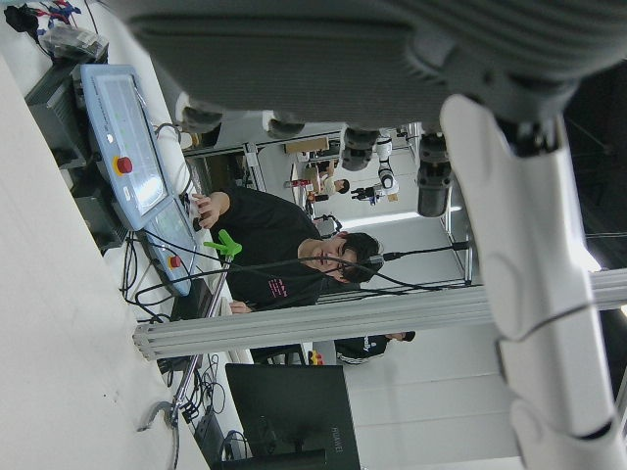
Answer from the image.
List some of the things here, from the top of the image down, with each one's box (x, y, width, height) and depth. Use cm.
- clear plastic bag: [39, 24, 69, 37]; 79.1 cm
- green plastic part: [204, 229, 38, 29]; 143.6 cm
- black computer monitor: [222, 364, 139, 106]; 123.9 cm

